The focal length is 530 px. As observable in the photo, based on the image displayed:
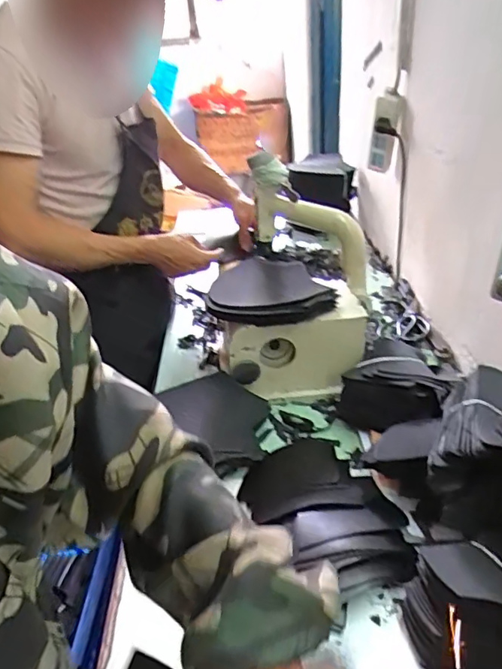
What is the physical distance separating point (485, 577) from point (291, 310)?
427 millimetres

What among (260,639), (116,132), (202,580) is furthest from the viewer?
(116,132)

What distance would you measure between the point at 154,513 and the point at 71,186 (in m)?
0.680

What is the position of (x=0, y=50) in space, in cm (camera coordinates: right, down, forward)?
(-33.4, -37.9, 74.1)

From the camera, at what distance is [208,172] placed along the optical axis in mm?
1103

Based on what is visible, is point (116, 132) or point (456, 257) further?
point (456, 257)

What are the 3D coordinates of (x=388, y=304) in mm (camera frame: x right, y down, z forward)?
(302, -66, 1164)

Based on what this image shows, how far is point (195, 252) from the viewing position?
95.7cm

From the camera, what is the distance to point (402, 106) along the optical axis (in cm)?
99.6

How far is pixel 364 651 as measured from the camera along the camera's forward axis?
51.0cm

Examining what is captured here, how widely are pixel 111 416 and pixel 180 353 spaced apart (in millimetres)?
656

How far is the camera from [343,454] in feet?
2.514

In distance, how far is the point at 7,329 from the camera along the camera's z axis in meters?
0.285

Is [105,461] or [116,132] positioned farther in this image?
[116,132]

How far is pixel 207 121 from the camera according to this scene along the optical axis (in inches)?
108.42

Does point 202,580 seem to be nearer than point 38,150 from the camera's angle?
Yes

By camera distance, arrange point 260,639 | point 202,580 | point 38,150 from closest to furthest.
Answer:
point 260,639
point 202,580
point 38,150

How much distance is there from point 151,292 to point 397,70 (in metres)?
0.665

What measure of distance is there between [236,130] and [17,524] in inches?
100.07

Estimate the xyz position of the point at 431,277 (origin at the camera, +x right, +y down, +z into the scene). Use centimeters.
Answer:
(39.8, -12.5, 116.4)

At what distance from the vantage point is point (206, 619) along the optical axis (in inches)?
11.14

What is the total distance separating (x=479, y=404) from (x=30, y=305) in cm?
46.6

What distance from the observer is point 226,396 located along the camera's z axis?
81.4 centimetres
